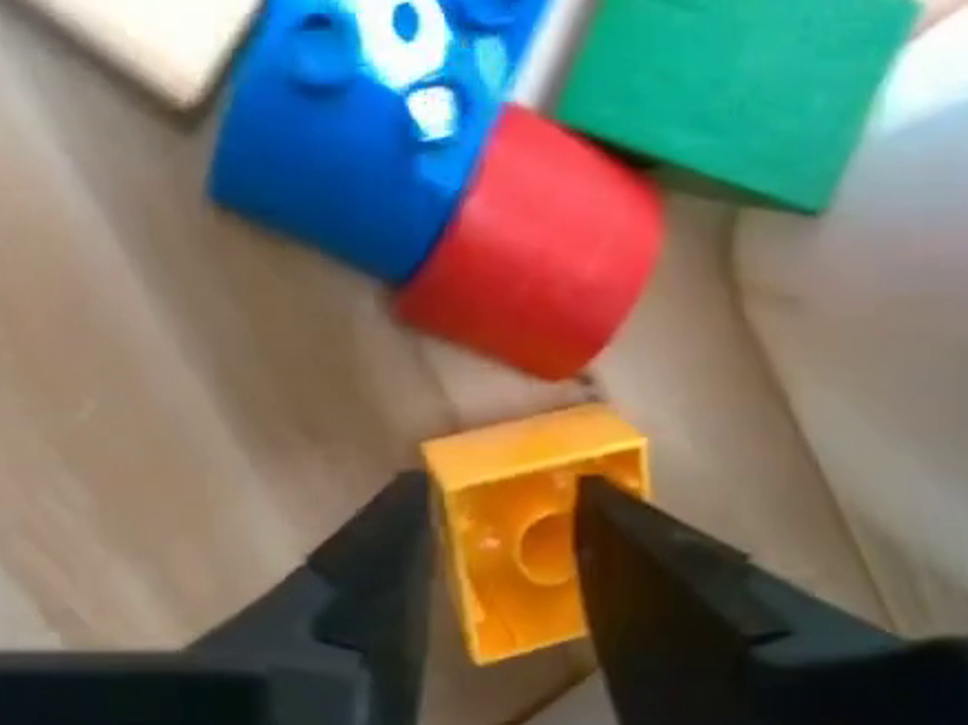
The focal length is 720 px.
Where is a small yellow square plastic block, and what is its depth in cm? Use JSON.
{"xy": [527, 527], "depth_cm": 11.1}
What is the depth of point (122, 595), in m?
0.124
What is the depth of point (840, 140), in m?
0.096
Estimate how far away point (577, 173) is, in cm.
10.1
